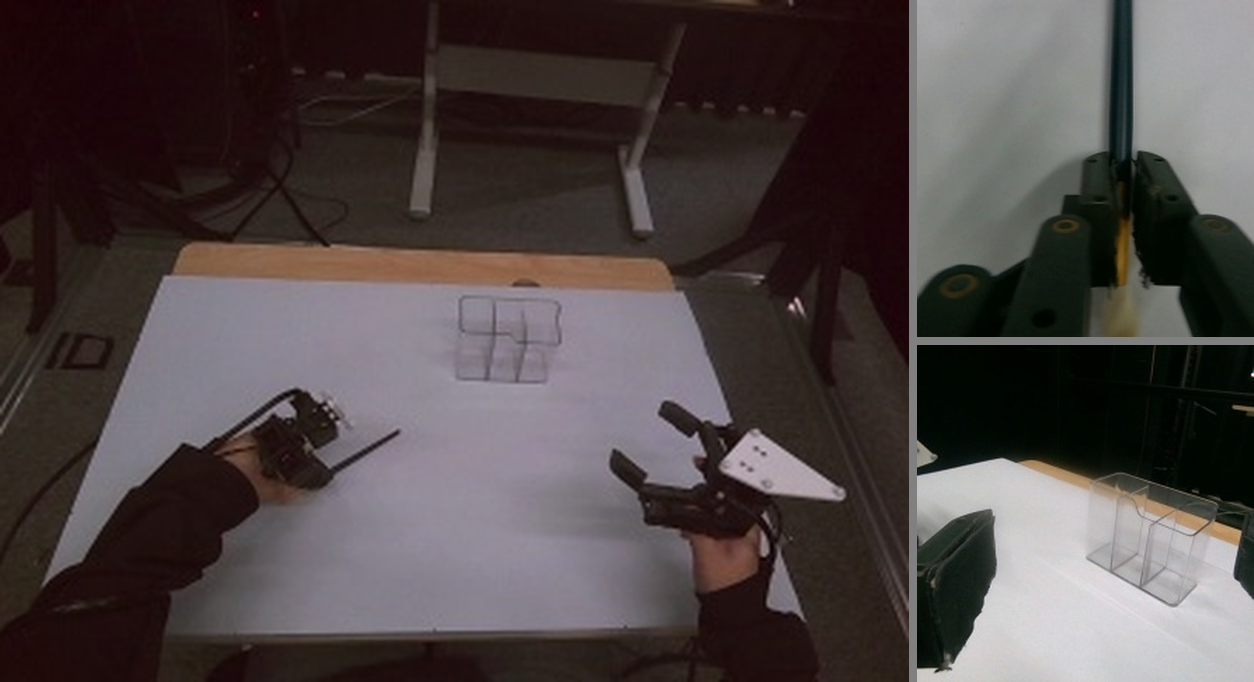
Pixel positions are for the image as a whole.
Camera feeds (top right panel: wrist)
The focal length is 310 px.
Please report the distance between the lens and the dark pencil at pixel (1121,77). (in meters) 0.11 m.
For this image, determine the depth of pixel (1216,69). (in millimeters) It's about 107 mm away.
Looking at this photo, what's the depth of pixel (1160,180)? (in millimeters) 80 mm, roughly.
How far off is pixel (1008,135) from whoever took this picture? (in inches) I'd estimate 4 in.
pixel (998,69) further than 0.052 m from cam yes
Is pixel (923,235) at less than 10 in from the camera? yes
